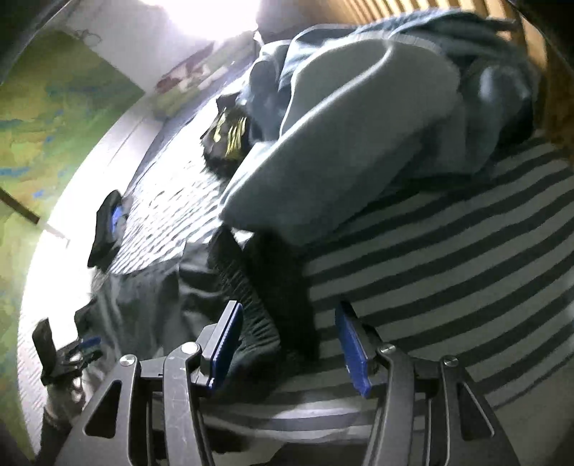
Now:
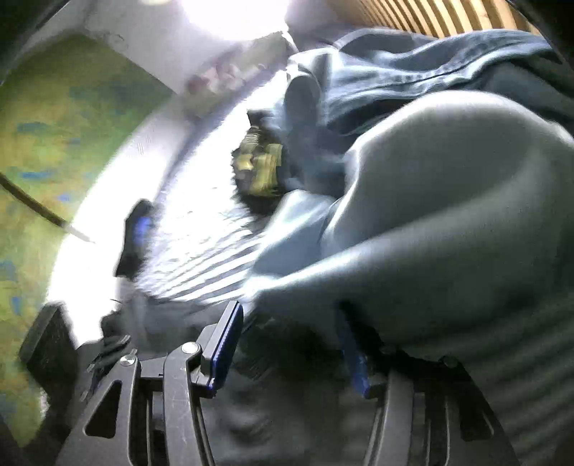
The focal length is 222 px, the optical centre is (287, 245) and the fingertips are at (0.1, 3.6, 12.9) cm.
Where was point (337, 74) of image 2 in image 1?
[292, 56]
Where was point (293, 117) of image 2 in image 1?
[256, 89]
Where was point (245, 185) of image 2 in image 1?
[213, 154]
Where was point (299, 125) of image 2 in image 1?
[260, 95]
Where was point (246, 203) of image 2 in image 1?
[213, 172]
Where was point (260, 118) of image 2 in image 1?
[228, 102]
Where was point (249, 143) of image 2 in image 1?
[217, 121]
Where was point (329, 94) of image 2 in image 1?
[284, 69]
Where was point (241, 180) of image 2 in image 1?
[209, 153]
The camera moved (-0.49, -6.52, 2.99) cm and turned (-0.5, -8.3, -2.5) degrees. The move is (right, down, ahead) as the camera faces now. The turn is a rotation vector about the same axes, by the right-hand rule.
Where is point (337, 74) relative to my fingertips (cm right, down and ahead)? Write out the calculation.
In image 1: (292, 56)
Lens distortion: too large to triangulate
Depth by eye ≈ 13.4 cm
Right of the camera ≈ 4.0 cm
Down from the camera ≈ -13.7 cm
From the fingertips = (right, down, depth) − fingertips = (4.0, -13.7, 13.4) − (0.1, 3.6, 12.9) = (3.9, -17.3, 0.5) cm
Between the fingers? no
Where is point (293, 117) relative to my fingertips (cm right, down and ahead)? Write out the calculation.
In image 1: (256, 89)
Lens distortion: too large to triangulate
Depth by eye ≈ 16.4 cm
Right of the camera ≈ 0.5 cm
Down from the camera ≈ -10.8 cm
From the fingertips = (right, down, depth) − fingertips = (0.5, -10.8, 16.4) − (0.1, 3.6, 12.9) = (0.4, -14.4, 3.5) cm
Between the fingers? no
